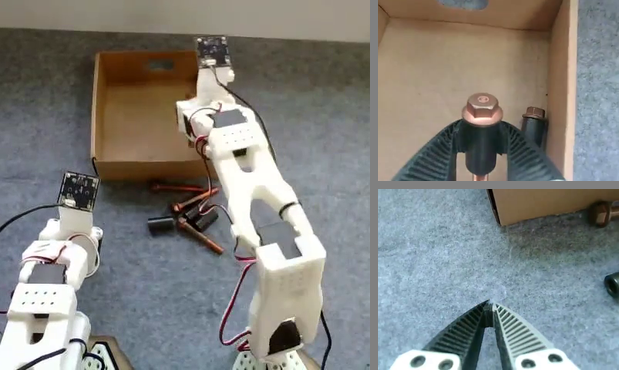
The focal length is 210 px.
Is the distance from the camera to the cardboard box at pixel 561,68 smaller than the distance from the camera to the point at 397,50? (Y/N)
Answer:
Y
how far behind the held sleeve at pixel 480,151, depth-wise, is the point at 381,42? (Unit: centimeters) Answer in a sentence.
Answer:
The point at 381,42 is 10.4 cm farther back.
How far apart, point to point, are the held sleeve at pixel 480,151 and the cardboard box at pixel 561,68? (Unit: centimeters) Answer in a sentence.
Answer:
It's about 7.5 cm.
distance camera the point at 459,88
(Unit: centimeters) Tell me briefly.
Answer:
19.5 cm from the camera.
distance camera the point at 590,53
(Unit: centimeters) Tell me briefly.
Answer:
Around 19.2 cm.
